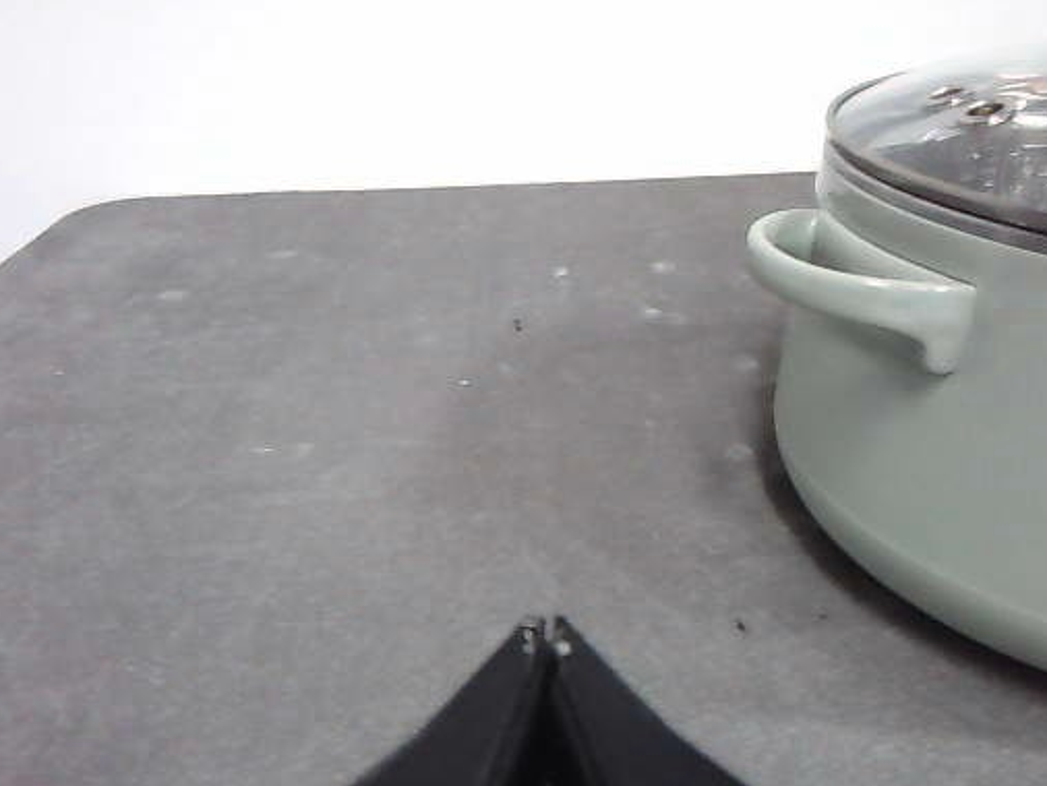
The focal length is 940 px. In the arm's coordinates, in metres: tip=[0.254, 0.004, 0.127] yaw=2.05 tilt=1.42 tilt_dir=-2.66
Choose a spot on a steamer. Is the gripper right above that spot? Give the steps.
Steamer: at (994, 435)
Going straight down, the gripper lands: below the image
Gap right in the image ≈ 0.116 m
Gap up in the image ≈ 0.113 m
Image right, in the arm's axes = (cos(yaw), sin(yaw)) = (cos(2.05), sin(2.05)) = (-0.461, 0.887)
Image up, in the arm's axes = (-sin(yaw), cos(yaw)) = (-0.887, -0.461)
Move = gap right × image right + gap up × image up = 0.116 × (-0.461, 0.887) + 0.113 × (-0.887, -0.461) = (-0.154, 0.051) m
Target = tip + move = (0.254, 0.004) + (-0.154, 0.051) = (0.100, 0.055) m
Distance to move = √((-0.154)² + 0.051²) = 0.162 m
Lined up (within 0.02 m)? 0.162 ≥ 0.02, so no
